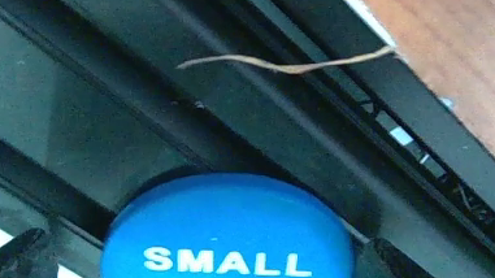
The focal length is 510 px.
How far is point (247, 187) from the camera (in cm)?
8.7
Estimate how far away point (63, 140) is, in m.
0.087
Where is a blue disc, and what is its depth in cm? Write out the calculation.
Position in the image: (225, 263)
Opposite edges: (103, 263), (352, 263)
Apparent size = 352 − 103 = 249 px
Actual size ≈ 4.7 cm
Depth = focal length × actual size / apparent size = 510 × 4.7 / 249 = 9.6 cm
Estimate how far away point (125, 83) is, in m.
0.081
